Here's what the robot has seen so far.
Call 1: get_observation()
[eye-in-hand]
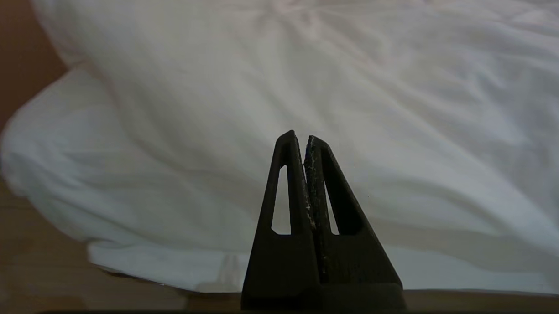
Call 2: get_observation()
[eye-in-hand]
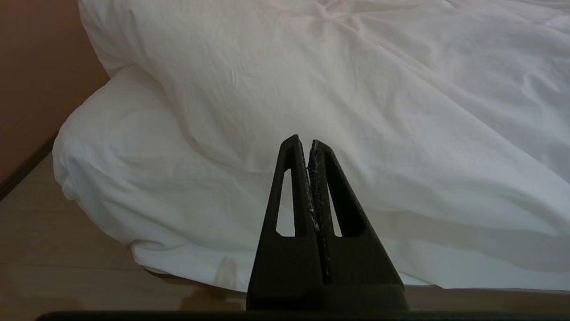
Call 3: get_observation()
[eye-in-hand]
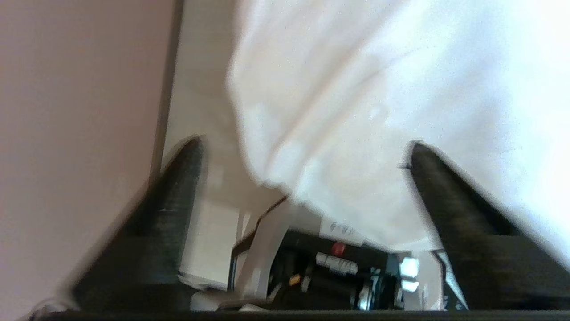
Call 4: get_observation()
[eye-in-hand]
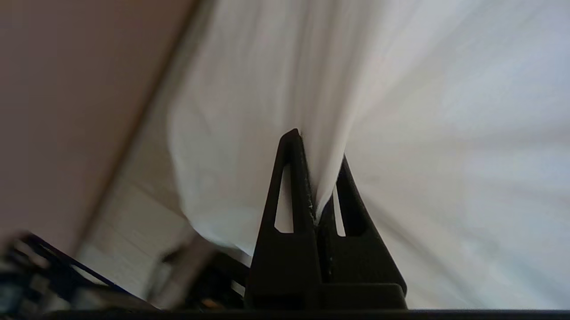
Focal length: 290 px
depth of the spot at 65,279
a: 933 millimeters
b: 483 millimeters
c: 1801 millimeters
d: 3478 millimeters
b
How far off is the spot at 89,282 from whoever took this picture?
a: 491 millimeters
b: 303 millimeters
a
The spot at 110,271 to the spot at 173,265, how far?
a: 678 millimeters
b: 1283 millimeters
a
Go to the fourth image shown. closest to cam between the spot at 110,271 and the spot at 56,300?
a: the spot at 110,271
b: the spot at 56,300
b
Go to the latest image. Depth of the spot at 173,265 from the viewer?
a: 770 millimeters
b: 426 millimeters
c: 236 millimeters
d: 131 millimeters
a
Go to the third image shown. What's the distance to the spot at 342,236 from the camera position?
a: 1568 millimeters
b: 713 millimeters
b
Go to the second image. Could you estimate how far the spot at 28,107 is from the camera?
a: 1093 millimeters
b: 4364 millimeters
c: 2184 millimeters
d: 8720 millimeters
a
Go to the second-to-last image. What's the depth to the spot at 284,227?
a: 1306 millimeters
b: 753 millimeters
b
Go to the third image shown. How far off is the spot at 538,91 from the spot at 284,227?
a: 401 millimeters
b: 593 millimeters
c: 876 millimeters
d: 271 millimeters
b
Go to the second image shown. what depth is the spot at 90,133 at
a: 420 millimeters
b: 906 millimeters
a
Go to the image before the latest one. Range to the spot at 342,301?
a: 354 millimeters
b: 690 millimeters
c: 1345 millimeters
b
